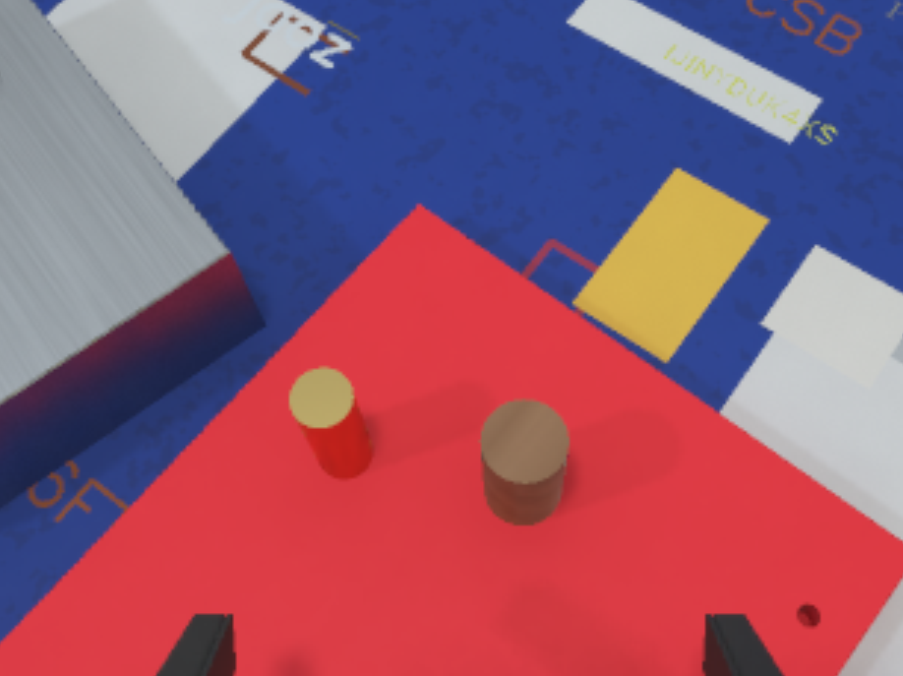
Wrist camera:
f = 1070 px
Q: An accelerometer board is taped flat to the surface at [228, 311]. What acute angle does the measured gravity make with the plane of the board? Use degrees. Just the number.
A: 0
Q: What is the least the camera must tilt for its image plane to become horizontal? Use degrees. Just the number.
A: 25
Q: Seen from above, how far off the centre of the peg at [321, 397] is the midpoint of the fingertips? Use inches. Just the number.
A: 2
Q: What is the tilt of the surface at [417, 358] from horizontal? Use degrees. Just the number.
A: 0
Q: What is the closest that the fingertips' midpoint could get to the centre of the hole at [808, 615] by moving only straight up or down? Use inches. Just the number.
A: 3
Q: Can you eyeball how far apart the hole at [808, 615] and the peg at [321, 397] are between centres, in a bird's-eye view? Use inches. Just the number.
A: 4
